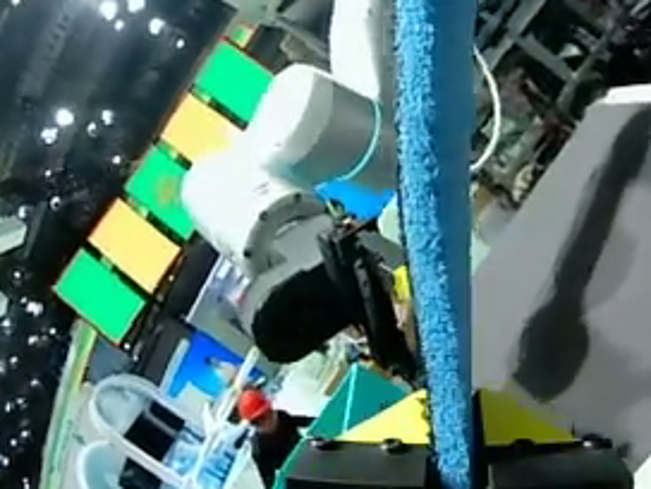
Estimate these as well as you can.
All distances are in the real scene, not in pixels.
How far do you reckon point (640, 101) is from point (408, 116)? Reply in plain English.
Point (640, 101) and point (408, 116) are 81.1 cm apart.
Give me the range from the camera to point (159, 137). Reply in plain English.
The depth of point (159, 137) is 766.1 cm.
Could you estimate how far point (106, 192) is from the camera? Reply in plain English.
Measured from the camera, point (106, 192) is 752.2 cm away.
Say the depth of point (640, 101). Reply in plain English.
Point (640, 101) has a depth from the camera of 67.8 cm.
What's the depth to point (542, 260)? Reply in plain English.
Point (542, 260) sits 71.1 cm from the camera.
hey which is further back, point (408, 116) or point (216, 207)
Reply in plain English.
Looking at point (408, 116) and point (216, 207), the one further back is point (216, 207).
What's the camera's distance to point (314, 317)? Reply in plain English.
Point (314, 317) sits 36.3 cm from the camera.
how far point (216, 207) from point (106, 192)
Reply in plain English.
Point (216, 207) and point (106, 192) sit about 787.8 cm from each other.
